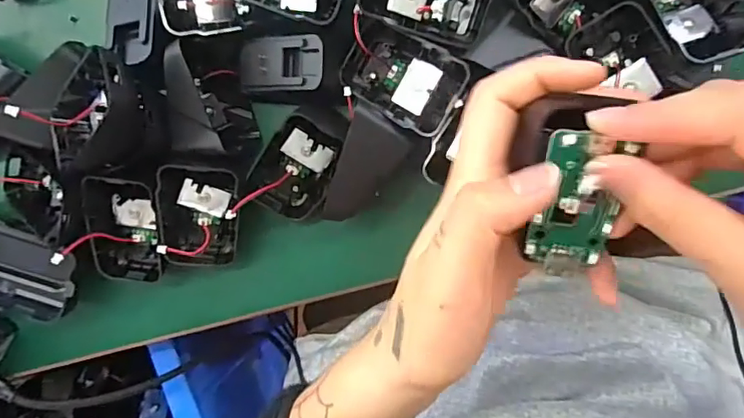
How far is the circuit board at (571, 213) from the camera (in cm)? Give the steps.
Edges: (590, 132), (554, 270)
Actual size: about 5.4 cm
Apparent size = sqrt((590 - 554)^2 + (270 - 132)^2) = 143 px
Focal length: about 530 px
Depth = focal length * actual size / apparent size = 530 * 5.4 / 143 = 20.0 cm
